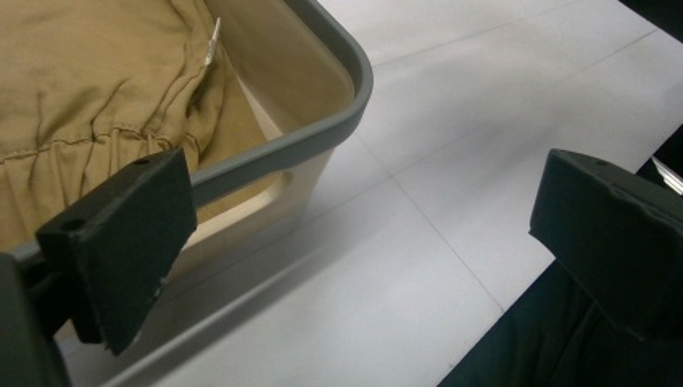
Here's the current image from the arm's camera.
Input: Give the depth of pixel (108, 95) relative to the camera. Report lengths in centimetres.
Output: ~15.4 cm
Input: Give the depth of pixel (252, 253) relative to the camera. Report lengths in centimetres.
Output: ~18.4 cm
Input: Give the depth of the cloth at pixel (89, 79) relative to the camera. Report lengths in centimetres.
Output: ~15.4 cm
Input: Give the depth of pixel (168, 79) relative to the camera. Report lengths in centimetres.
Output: ~17.6 cm
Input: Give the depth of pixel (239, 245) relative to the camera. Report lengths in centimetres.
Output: ~18.5 cm
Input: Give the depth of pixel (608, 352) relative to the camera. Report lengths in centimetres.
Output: ~25.4 cm
